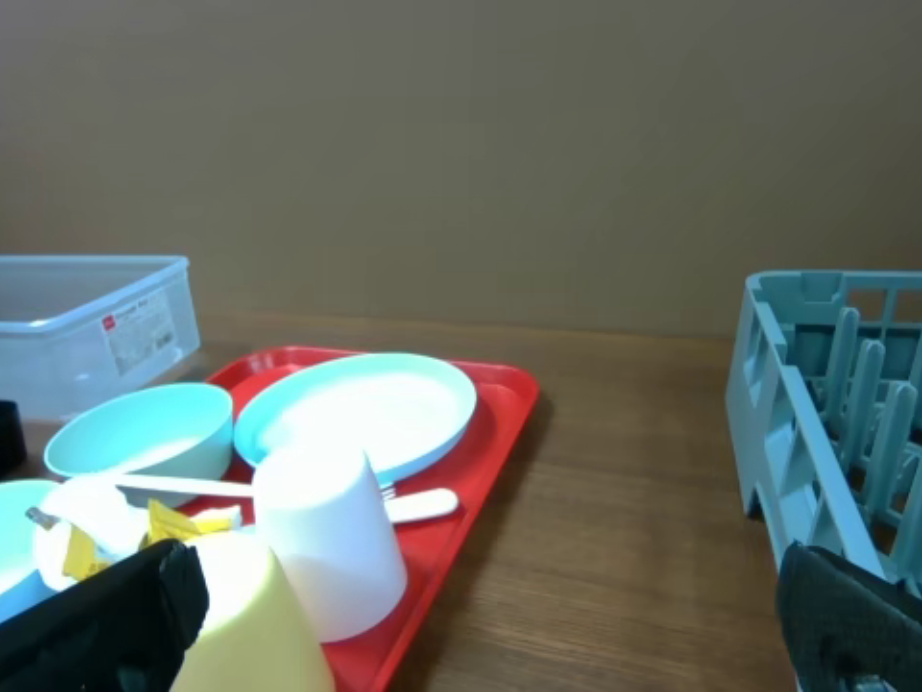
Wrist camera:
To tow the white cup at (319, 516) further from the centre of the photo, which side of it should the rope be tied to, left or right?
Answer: Left
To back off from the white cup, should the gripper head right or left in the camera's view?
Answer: Right
